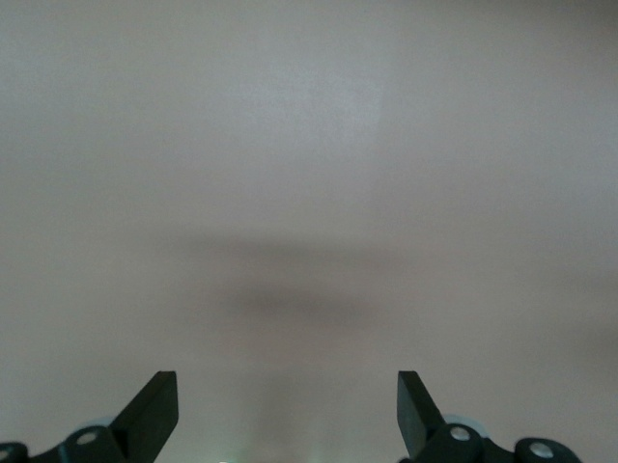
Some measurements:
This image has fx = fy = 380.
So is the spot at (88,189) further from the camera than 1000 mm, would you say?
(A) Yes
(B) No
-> (B)
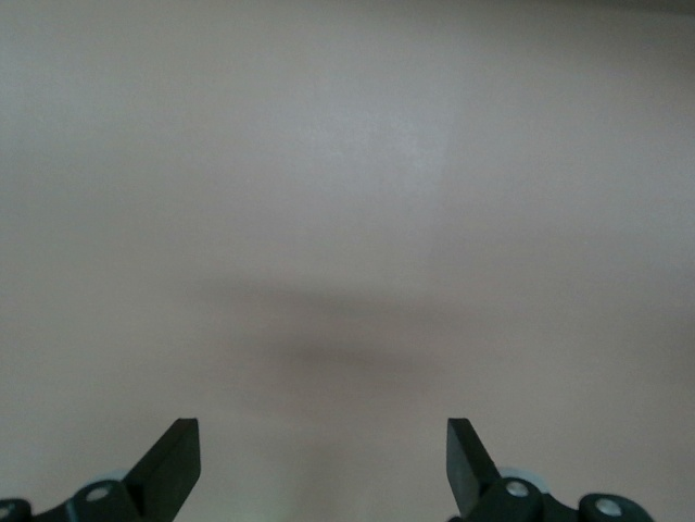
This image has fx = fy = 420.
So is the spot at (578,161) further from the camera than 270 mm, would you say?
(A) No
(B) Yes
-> (B)
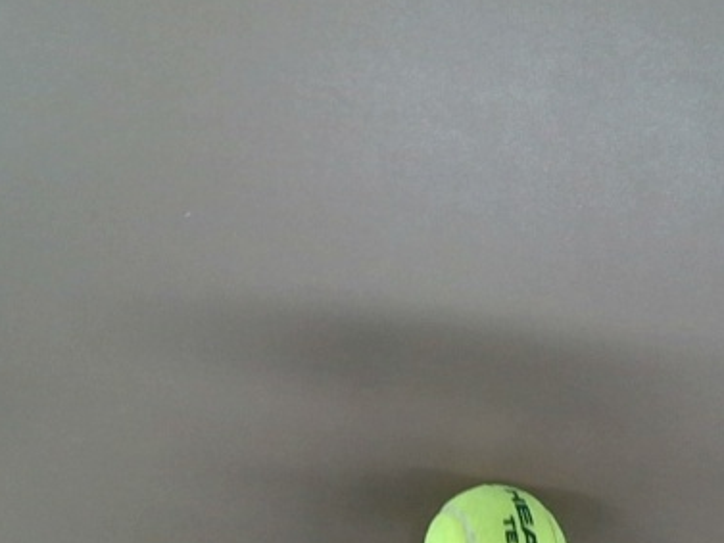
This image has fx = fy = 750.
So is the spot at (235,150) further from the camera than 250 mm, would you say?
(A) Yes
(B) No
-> (A)
